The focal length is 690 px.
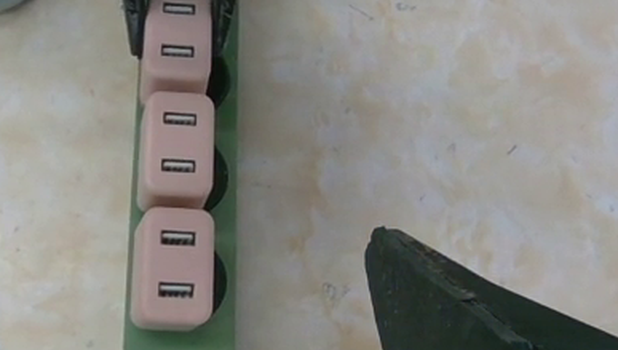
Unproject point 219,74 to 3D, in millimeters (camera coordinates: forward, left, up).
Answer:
(305, 40, 45)

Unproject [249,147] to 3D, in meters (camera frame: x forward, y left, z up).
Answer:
(0.334, 0.029, 0.013)

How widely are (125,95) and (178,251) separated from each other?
0.395 feet

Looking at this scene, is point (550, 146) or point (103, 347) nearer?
point (103, 347)

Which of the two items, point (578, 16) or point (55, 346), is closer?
point (55, 346)

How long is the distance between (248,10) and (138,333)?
0.170 m

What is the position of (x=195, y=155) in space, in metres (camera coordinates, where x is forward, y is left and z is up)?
(0.248, 0.042, 0.007)

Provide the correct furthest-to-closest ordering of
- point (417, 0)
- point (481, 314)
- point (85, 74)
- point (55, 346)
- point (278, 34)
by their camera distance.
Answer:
point (417, 0)
point (278, 34)
point (85, 74)
point (55, 346)
point (481, 314)

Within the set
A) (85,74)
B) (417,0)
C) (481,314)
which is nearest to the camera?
(481,314)

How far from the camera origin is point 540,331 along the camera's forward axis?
97mm

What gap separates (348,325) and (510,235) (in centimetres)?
9.2

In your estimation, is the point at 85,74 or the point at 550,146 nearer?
the point at 85,74

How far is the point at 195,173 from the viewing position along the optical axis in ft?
0.810

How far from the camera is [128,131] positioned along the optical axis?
32.3 centimetres

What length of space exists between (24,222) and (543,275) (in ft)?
0.808

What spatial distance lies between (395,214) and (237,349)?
9.9 centimetres

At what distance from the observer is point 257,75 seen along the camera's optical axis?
13.56 inches

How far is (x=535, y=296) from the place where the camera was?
1.145ft

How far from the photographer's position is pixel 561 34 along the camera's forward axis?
0.391 metres

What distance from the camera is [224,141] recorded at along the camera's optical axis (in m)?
0.311

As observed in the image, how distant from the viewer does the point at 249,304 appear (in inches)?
12.42

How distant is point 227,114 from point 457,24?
0.464ft

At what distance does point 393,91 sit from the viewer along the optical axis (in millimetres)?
360
